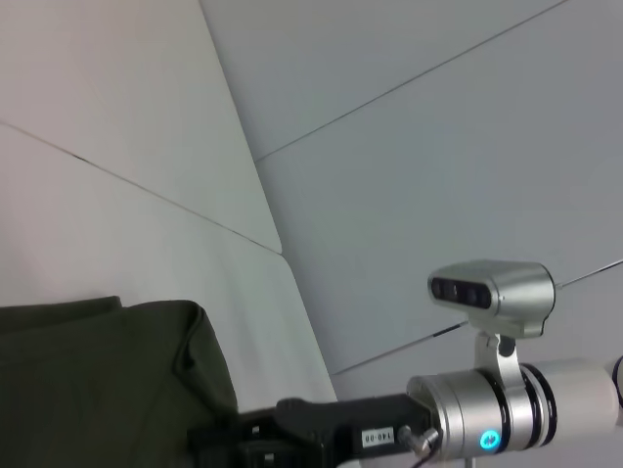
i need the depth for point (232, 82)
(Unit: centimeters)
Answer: roughly 106.9 cm
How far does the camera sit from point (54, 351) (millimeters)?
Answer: roughly 338 mm
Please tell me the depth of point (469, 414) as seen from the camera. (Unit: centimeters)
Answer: roughly 42.9 cm
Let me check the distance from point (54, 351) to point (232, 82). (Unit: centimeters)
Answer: roughly 80.5 cm
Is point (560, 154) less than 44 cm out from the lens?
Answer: no
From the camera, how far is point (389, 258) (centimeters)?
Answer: roughly 91.0 cm
